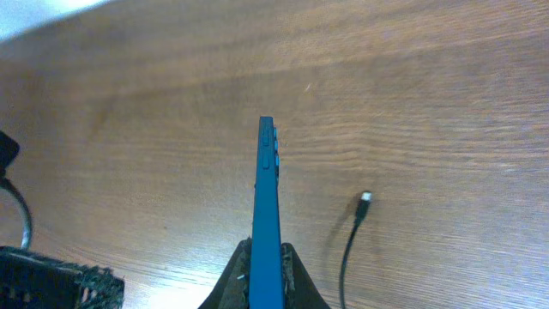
Relative to the camera, the point at x=413, y=90 sits at a depth of 24.9 centimetres.
From the viewpoint of this photo, the point at x=342, y=247 is 27.7 centimetres away.
Judging by eye, the point at x=209, y=82 is 34.8 centimetres from the camera.
The range from the camera to the point at x=371, y=45 is 26.4 centimetres.
